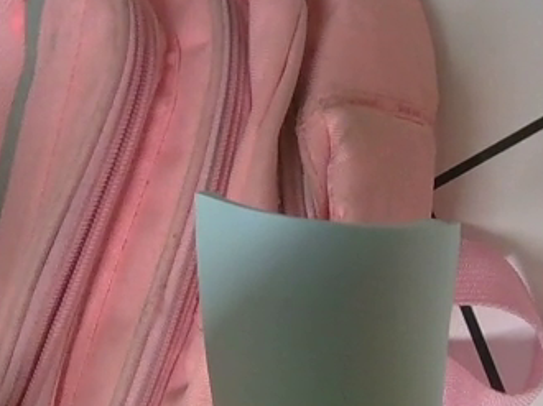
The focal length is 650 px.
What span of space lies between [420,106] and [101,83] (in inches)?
3.97

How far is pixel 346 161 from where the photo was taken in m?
0.185

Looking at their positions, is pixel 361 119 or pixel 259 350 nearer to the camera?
pixel 259 350

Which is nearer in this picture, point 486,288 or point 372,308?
point 372,308

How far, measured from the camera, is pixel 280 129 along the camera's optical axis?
20.1 cm

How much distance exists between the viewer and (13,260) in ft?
0.718

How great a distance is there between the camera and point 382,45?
21.2 centimetres

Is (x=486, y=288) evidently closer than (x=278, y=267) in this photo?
No

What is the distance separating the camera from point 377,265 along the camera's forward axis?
0.223 ft

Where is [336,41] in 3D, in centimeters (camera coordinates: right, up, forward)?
(2.0, 4.9, 20.5)

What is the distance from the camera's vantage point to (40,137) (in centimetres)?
22.6

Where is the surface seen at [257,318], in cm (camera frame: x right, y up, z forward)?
(-0.1, -1.3, 7.1)

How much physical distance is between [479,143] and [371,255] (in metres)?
0.167

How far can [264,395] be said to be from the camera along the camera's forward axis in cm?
7.2

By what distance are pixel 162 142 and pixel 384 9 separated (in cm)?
8.5

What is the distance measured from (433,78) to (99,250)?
0.413 ft

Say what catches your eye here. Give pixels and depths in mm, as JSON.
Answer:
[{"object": "curled pale blue sheet", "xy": [326, 354], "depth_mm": 69}]

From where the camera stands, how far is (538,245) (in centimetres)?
20.1
